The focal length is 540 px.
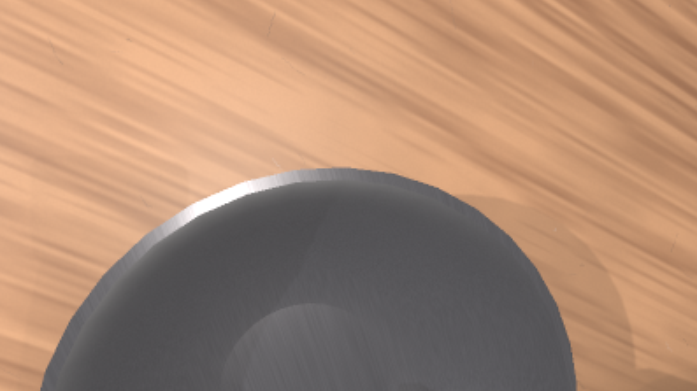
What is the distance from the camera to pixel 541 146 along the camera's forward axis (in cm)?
20.0

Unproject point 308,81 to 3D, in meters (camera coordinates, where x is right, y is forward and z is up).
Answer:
(-0.013, 0.177, 0.037)

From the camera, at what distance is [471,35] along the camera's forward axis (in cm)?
19.1

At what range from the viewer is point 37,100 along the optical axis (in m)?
0.157

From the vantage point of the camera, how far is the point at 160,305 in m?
0.151

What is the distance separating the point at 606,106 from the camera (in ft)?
0.677

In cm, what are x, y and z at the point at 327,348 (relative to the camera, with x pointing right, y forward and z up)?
(-0.7, 17.8, -5.2)

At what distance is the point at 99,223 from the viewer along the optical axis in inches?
6.38

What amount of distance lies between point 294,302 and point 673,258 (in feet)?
0.510

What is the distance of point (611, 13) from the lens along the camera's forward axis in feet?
0.673

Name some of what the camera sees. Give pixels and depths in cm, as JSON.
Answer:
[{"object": "bowl", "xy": [325, 369], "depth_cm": 17.8}]

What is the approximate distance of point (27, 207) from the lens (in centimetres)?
15.7
